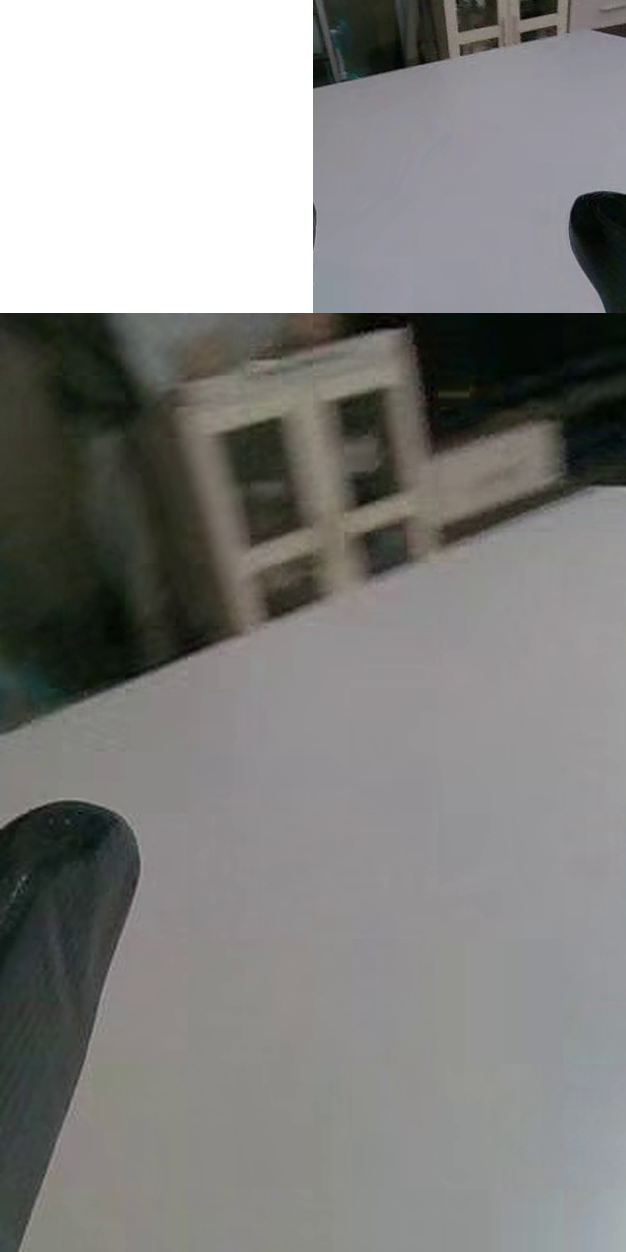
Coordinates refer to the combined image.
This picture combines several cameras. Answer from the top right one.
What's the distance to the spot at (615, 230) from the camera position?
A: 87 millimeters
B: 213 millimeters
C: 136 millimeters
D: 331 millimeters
A
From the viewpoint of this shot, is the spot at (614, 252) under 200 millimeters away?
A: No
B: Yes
B
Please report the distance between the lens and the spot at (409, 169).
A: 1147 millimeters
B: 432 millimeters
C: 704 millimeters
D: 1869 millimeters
B
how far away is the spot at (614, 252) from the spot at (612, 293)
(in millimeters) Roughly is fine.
10 millimeters
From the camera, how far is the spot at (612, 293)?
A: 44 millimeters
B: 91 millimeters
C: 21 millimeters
B
